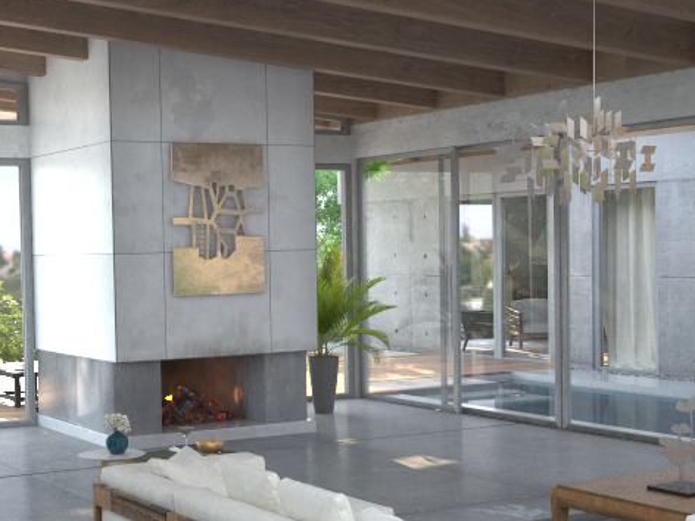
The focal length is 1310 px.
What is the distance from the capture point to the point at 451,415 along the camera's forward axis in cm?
1330

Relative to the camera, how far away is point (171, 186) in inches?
451

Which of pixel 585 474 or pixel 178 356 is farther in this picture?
pixel 178 356

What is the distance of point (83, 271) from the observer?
11.8 m

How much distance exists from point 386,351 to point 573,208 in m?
3.28

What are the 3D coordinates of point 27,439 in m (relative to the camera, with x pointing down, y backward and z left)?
(1.66, -11.92, 2.98)

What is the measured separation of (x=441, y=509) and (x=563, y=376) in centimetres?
402

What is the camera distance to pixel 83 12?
1036 cm

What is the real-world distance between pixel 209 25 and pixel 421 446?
401 centimetres

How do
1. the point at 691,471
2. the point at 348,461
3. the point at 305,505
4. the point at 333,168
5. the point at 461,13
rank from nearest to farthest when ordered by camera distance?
1. the point at 305,505
2. the point at 691,471
3. the point at 461,13
4. the point at 348,461
5. the point at 333,168

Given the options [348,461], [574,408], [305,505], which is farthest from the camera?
[574,408]

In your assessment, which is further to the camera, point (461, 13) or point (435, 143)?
point (435, 143)

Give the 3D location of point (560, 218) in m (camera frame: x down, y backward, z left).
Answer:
(-0.38, -12.30, -1.96)

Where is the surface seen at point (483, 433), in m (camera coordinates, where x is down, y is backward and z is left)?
(1.59, -12.03, -1.24)

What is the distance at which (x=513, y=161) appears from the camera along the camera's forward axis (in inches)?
276

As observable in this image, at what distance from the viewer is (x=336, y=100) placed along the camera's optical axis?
14.2 metres

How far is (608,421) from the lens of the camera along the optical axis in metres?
11.8

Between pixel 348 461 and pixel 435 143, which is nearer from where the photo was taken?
pixel 348 461

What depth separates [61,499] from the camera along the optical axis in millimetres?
8972

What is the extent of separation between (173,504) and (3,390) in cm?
679

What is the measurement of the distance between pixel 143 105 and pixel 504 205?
3.78 meters

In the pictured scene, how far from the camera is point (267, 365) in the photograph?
12.1m

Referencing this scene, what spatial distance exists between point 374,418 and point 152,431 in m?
2.60
